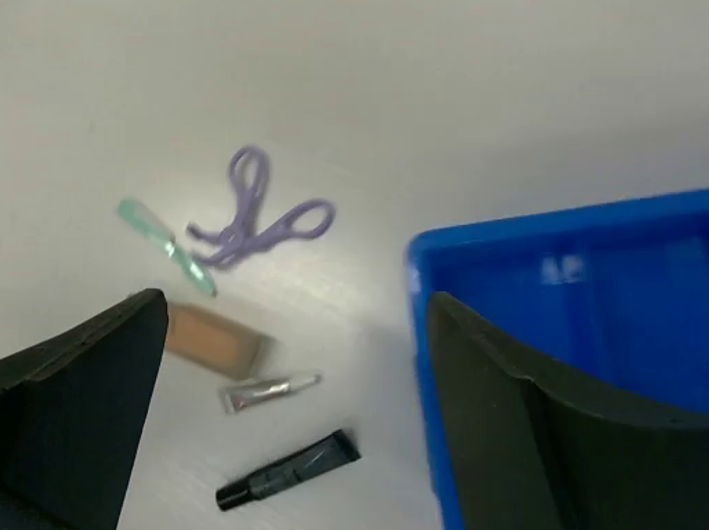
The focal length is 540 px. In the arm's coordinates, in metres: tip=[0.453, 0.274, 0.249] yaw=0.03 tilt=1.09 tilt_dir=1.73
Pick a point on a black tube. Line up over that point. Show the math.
Black tube: at (286, 469)
Spot straight below the gripper: (389, 328)
Offset right in the picture ≈ -0.067 m
Offset up in the picture ≈ -0.089 m
Picture right, in the arm's axes = (cos(yaw), sin(yaw)) = (cos(0.03), sin(0.03)) = (1.000, 0.030)
Picture up, in the arm's axes = (-sin(yaw), cos(yaw)) = (-0.030, 1.000)
Move = offset right × picture right + offset up × picture up = -0.067 × (1.000, 0.030) + (-0.089) × (-0.030, 1.000) = (-0.064, -0.091) m
New position = tip + move = (0.453, 0.274) + (-0.064, -0.091) = (0.389, 0.183) m
Distance to move = √((-0.064)² + (-0.091)²) = 0.111 m
Already lined up (within 0.02 m)? 0.111 ≥ 0.02, so no
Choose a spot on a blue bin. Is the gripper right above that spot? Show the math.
Blue bin: at (593, 319)
Spot straight below the gripper: (389, 328)
Offset right in the picture ≈ 0.125 m
Offset up in the picture ≈ 0.004 m
Picture right, in the arm's axes = (cos(yaw), sin(yaw)) = (cos(0.03), sin(0.03)) = (1.000, 0.030)
Picture up, in the arm's axes = (-sin(yaw), cos(yaw)) = (-0.030, 1.000)
Move = offset right × picture right + offset up × picture up = 0.125 × (1.000, 0.030) + 0.004 × (-0.030, 1.000) = (0.125, 0.008) m
New position = tip + move = (0.453, 0.274) + (0.125, 0.008) = (0.578, 0.282) m
Distance to move = √(0.125² + 0.008²) = 0.125 m
Lined up (within 0.02 m)? 0.125 ≥ 0.02, so no
